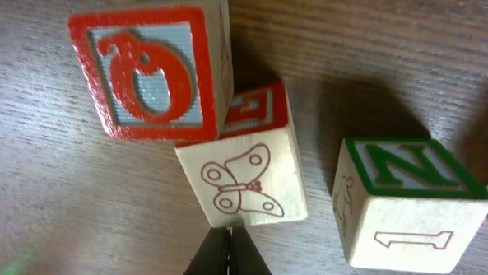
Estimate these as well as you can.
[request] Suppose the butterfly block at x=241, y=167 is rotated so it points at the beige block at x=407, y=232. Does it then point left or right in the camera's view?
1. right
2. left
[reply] 1
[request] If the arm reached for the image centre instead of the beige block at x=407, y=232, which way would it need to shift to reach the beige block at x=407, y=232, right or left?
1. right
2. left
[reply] 1
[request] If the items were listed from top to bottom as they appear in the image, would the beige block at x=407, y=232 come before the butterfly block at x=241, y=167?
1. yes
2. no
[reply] 2
